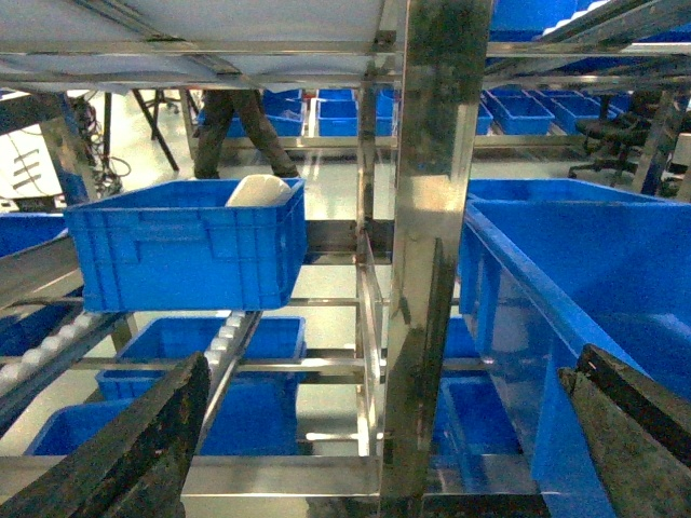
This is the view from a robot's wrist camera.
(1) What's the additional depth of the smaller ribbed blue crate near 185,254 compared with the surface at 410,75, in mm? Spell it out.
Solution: Four hundred thirty-four millimetres.
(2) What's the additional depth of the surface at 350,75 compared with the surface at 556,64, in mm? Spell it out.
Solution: One hundred forty millimetres.
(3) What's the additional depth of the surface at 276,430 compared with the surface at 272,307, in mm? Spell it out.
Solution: Two hundred fifty-four millimetres.
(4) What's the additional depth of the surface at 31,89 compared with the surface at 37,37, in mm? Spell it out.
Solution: Four hundred one millimetres.
